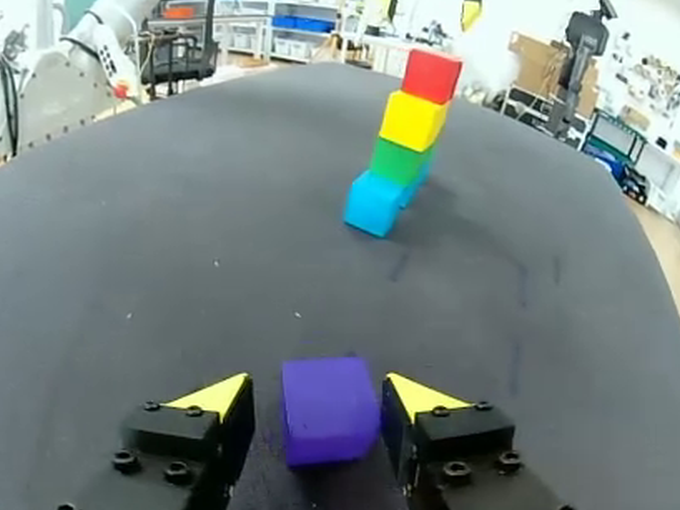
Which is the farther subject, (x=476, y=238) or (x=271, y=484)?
(x=476, y=238)

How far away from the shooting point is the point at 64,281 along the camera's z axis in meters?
0.153

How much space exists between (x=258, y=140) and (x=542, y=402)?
318 mm

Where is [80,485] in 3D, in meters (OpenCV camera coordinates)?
(-0.096, 0.088, 0.082)

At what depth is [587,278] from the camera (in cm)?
24.5

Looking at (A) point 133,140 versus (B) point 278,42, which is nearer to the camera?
(A) point 133,140

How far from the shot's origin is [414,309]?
189mm

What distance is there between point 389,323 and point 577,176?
47.6cm

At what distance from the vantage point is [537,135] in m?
0.597

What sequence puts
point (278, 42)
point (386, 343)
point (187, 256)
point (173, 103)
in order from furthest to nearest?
1. point (278, 42)
2. point (173, 103)
3. point (187, 256)
4. point (386, 343)

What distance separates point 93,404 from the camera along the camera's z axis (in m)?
0.111

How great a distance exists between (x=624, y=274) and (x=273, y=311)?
328mm

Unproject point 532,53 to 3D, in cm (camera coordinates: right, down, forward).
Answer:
(213.5, -219.1, 296.2)

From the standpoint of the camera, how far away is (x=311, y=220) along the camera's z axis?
0.774 feet

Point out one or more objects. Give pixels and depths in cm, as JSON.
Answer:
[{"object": "purple cube", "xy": [328, 407], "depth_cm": 9.9}]

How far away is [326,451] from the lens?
0.317 ft

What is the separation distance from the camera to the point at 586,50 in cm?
160.7

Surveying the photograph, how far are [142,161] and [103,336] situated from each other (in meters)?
0.186
